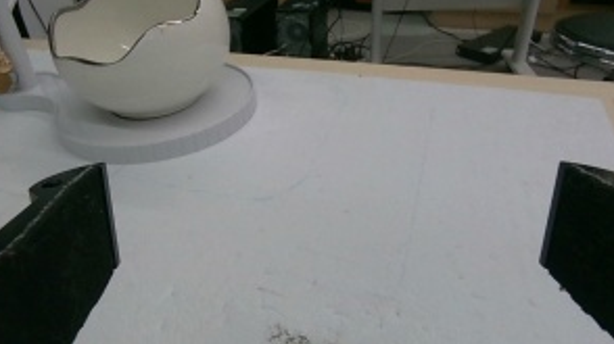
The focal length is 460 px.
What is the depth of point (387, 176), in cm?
29.2
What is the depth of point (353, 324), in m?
0.202
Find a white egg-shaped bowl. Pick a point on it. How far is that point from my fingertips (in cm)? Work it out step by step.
Where the fingertips would meet: at (315, 188), depth ≈ 11.2 cm
White egg-shaped bowl: at (140, 40), depth ≈ 29.2 cm
Forward = object depth - fingertip depth = 29.2 - 11.2 = 18.0 cm
Right of the fingertips ≈ -9.8 cm
Down from the fingertips ≈ -8.5 cm
Distance = √(forward² + right² + down²) = √(18.0² + (-9.8)² + (-8.5)²) = 22.2 cm
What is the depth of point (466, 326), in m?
0.197
